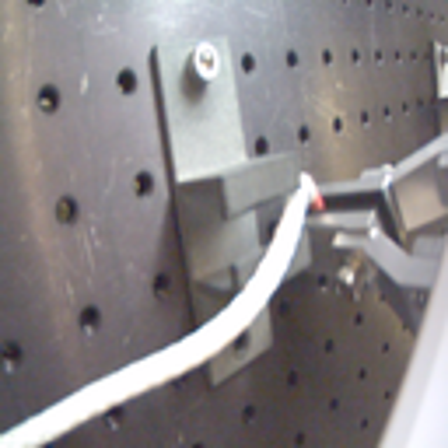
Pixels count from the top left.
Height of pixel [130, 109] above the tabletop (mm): 0
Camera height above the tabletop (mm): 104
